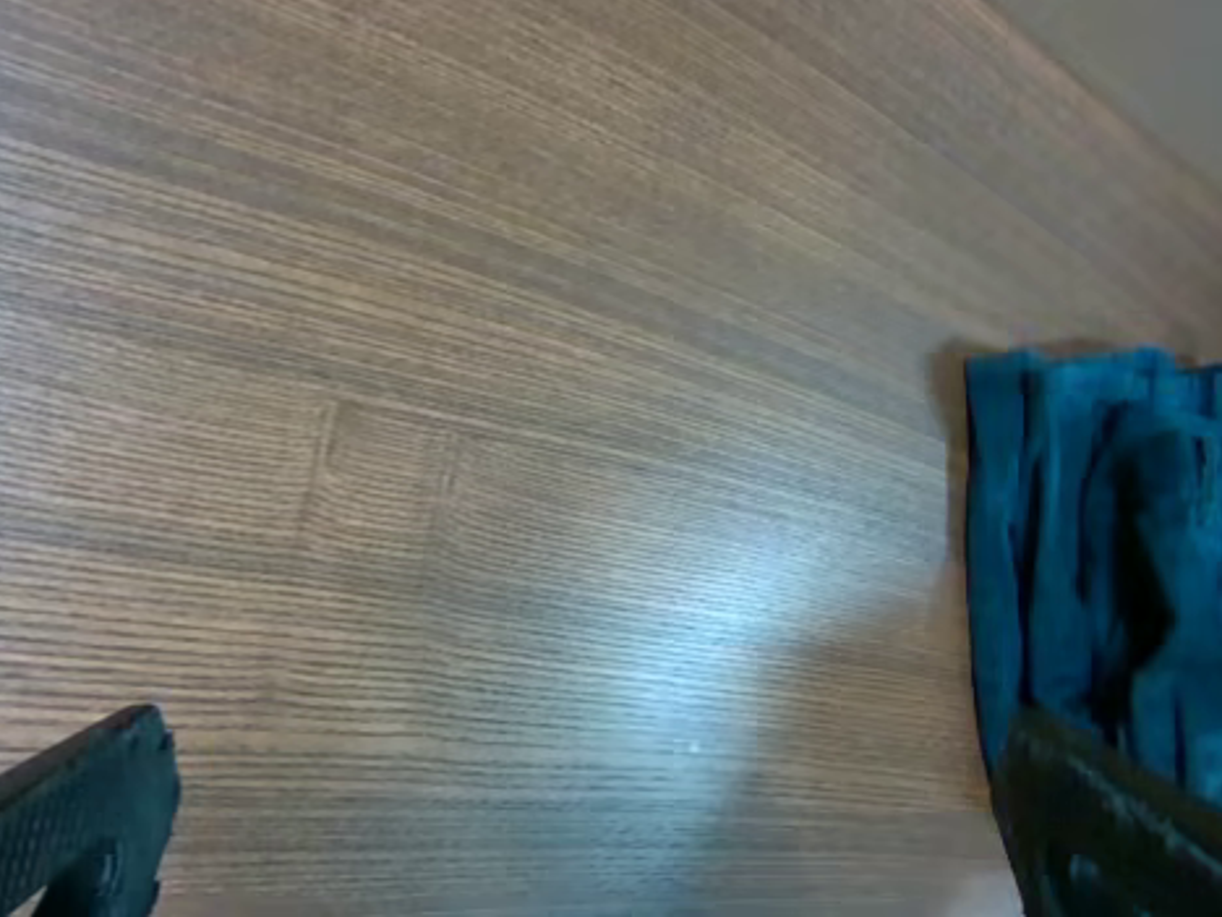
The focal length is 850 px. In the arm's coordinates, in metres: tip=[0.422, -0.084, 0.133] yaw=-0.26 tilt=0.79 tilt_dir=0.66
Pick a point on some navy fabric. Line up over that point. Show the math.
Navy fabric: at (1155, 542)
Spot straight below the gripper: (294, 645)
Error right in the picture ≈ 0.363 m
Error up in the picture ≈ 0.035 m
Picture right, in the arm's axes = (cos(yaw), sin(yaw)) = (cos(-0.26), sin(-0.26)) = (0.966, -0.257)
Picture up, in the arm's axes = (-sin(yaw), cos(yaw)) = (0.257, 0.966)
Move = error right × picture right + error up × picture up = 0.363 × (0.966, -0.257) + 0.035 × (0.257, 0.966) = (0.360, -0.059) m
New position = tip + move = (0.422, -0.084) + (0.360, -0.059) = (0.782, -0.143) m
Distance to move = √(0.360² + (-0.059)²) = 0.365 m
Lined up to begin with (within 0.02 m)? 0.365 ≥ 0.02, so no
